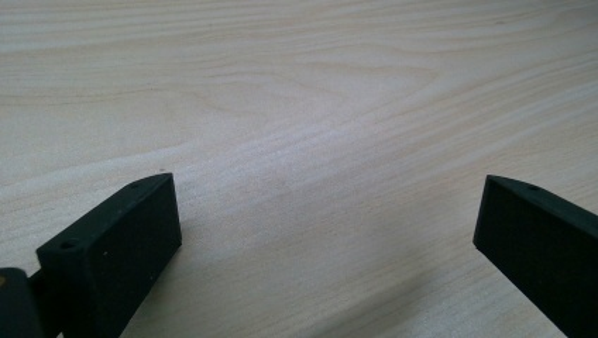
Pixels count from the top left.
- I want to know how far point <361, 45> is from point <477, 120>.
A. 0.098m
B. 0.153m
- A
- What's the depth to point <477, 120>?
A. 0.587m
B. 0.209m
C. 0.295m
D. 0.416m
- B
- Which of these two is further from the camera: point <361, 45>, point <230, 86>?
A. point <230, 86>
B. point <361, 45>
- B
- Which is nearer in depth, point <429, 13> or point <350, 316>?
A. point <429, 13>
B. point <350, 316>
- B
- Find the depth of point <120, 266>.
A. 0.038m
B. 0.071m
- B
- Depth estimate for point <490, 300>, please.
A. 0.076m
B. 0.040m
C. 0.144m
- C
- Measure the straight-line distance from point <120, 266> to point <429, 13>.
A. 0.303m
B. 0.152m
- A
